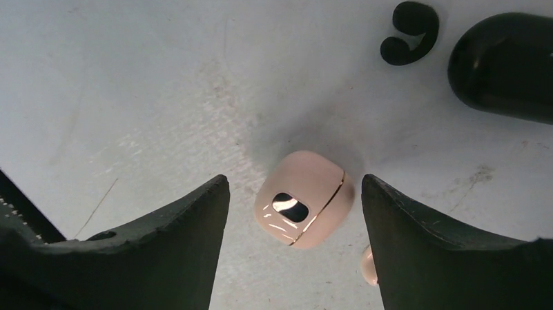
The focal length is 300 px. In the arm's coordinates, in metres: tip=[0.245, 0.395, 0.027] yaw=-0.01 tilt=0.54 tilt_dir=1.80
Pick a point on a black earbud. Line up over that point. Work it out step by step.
Black earbud: at (415, 18)
Going straight down, the gripper lands at: (293, 180)
Gap right in the picture: about 0.051 m
Gap up in the picture: about 0.074 m
Picture right, in the arm's axes = (cos(yaw), sin(yaw)) = (cos(-0.01), sin(-0.01)) = (1.000, -0.010)
Picture up, in the arm's axes = (-sin(yaw), cos(yaw)) = (0.010, 1.000)
Move = gap right * picture right + gap up * picture up = 0.051 * (1.000, -0.010) + 0.074 * (0.010, 1.000) = (0.052, 0.073) m
Goal = tip + move = (0.245, 0.395) + (0.052, 0.073) = (0.297, 0.468) m
Distance to move = sqrt(0.052^2 + 0.073^2) = 0.090 m
Lined up before the move (within 0.02 m)? 0.090 >= 0.02, so no
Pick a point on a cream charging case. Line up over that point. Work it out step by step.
Cream charging case: at (304, 202)
Going straight down, the gripper lands at: (293, 180)
Gap right in the picture: about 0.006 m
Gap up in the picture: about -0.009 m
Picture right, in the arm's axes = (cos(yaw), sin(yaw)) = (cos(-0.01), sin(-0.01)) = (1.000, -0.010)
Picture up, in the arm's axes = (-sin(yaw), cos(yaw)) = (0.010, 1.000)
Move = gap right * picture right + gap up * picture up = 0.006 * (1.000, -0.010) + (-0.009) * (0.010, 1.000) = (0.006, -0.009) m
Goal = tip + move = (0.245, 0.395) + (0.006, -0.009) = (0.251, 0.386) m
Distance to move = sqrt(0.006^2 + (-0.009)^2) = 0.011 m
Lined up before the move (within 0.02 m)? 0.011 < 0.02, so yes
